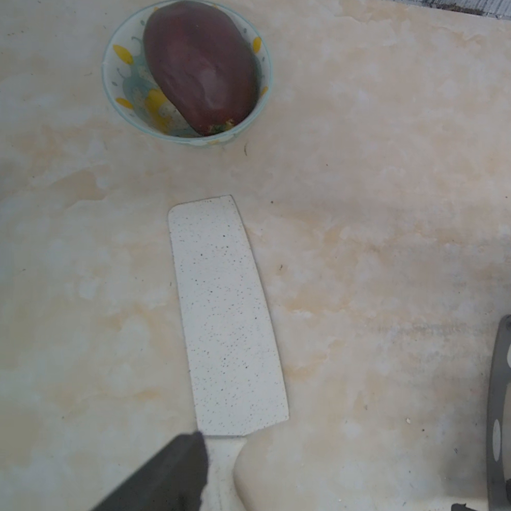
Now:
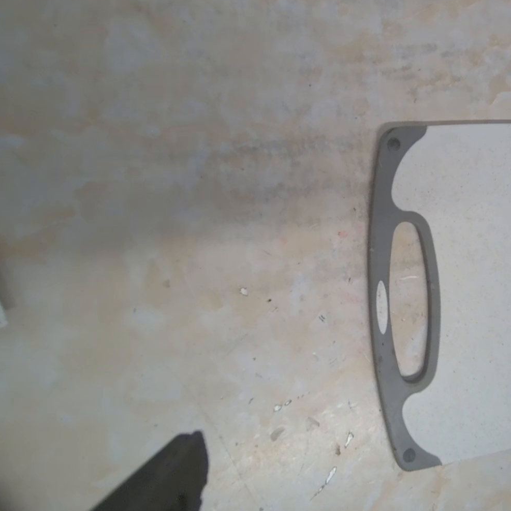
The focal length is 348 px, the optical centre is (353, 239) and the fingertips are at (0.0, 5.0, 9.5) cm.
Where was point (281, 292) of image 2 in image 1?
[431, 426]
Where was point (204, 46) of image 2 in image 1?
[403, 269]
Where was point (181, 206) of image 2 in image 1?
[380, 359]
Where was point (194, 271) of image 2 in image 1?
[381, 401]
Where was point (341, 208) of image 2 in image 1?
[473, 372]
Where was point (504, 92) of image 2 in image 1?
out of view
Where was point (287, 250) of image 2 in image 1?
[437, 397]
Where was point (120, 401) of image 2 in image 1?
[328, 483]
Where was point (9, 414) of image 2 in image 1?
[272, 476]
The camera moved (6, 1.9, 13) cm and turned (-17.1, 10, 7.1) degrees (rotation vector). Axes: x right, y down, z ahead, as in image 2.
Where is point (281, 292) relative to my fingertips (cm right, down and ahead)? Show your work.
Same point in image 1: (431, 426)
Lens distortion: small
Without the rotation = (431, 426) rotated by (17.1, -10, -7.1) degrees = (378, 299)
Disparity in x = 378 - 281 = 97 px
Pixels from centre = 378 - 353 = 25 px
Depth = (focal length · move right - pixels from centre · move ahead) / disparity = (348 · 6 - 25 · 13) / 97 = (2088 - 325) / 97 = 1763 / 97 = 18.2 cm
Right of the camera ≈ -3.7 cm
Down from the camera ≈ 2.6 cm
From the fingertips = (right, down, depth) - fingertips = (-3.7, 2.6, 18.2) - (0.0, 5.0, 9.5) = (-3.7, -2.4, 8.7) cm
Would closing now pinch that exact spot? no
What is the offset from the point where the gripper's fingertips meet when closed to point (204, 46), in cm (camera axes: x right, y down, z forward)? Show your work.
Same point in image 1: (403, 269)
Lens distortion: small
Without the rotation = (403, 269) rotated by (17.1, -10, -7.1) degrees = (339, 161)
Disparity in x = 339 - 204 = 135 px
Pixels from centre = 339 - 353 = -14 px
Depth = (focal length · move right - pixels from centre · move ahead) / disparity = (348 · 6 - (-14) · 13) / 135 = (2088 - (-182)) / 135 = 2270 / 135 = 16.8 cm
Right of the camera ≈ -7.2 cm
Down from the camera ≈ -8.7 cm
From the fingertips = (right, down, depth) - fingertips = (-7.2, -8.7, 16.8) - (0.0, 5.0, 9.5) = (-7.2, -13.7, 7.3) cm
Would closing now pinch that exact spot? no
